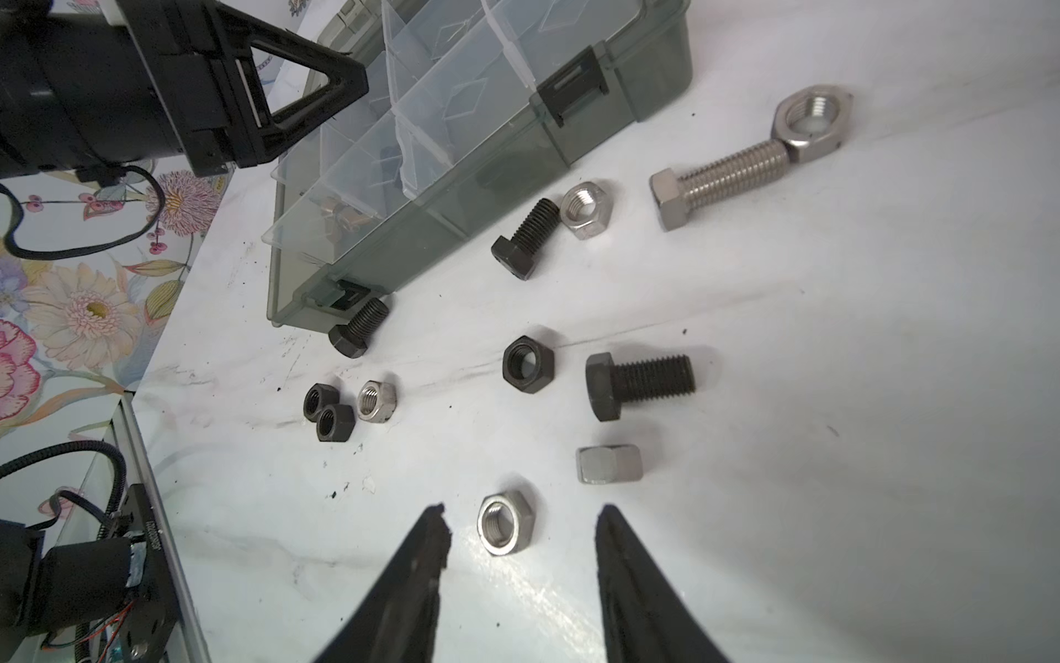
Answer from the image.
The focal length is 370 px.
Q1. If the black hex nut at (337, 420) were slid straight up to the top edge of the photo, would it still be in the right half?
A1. no

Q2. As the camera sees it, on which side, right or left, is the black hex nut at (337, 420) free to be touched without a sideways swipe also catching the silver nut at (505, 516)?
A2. left

